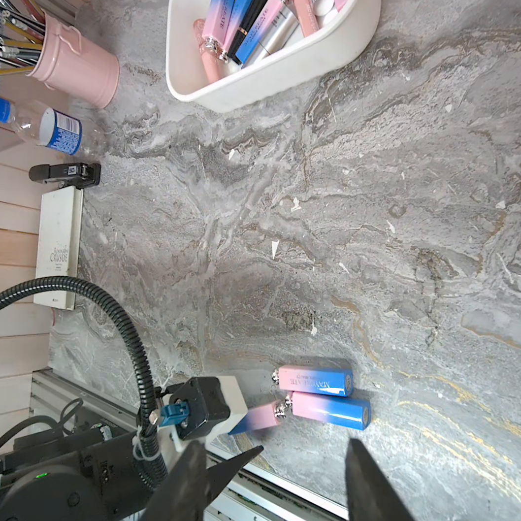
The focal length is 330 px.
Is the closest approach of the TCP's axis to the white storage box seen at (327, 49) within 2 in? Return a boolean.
False

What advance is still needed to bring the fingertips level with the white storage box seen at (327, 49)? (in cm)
27.9 cm or so.

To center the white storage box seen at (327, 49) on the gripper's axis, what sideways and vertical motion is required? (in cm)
Shift 4.1 cm to the right and 12.0 cm up.

